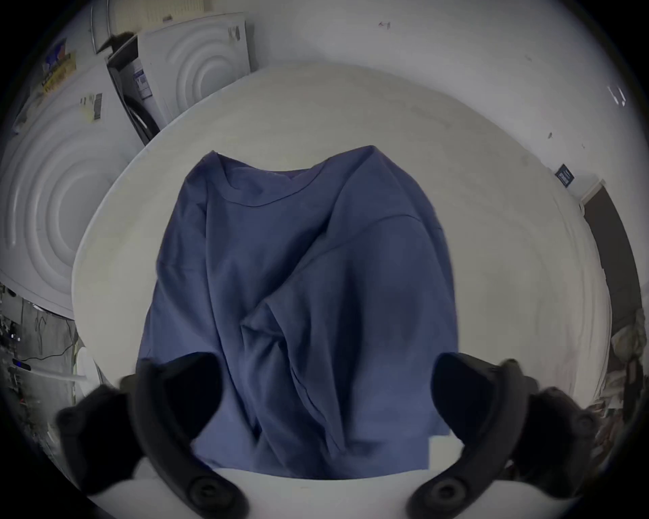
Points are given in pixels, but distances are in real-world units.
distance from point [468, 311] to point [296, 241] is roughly 24.7 cm
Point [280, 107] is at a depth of 40.0 cm.
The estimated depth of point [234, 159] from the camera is 30.5 cm.
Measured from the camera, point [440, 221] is 26.6 cm away.
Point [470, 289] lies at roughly 22.5 cm from the camera.
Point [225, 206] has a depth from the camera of 23.9 cm.
